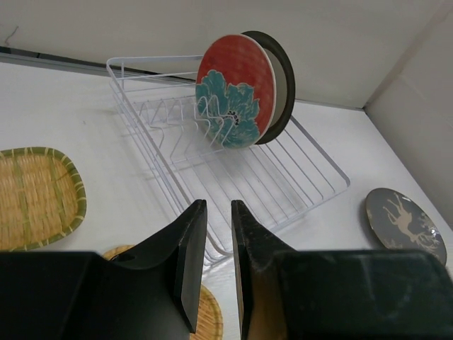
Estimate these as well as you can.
Which way the woven yellow plate near column 43, row 198 moves to reach the red-teal floral plate near column 235, row 91, left or right in the image: right.
The way the woven yellow plate near column 43, row 198 must go, vertically in the frame, to land at the red-teal floral plate near column 235, row 91 is up.
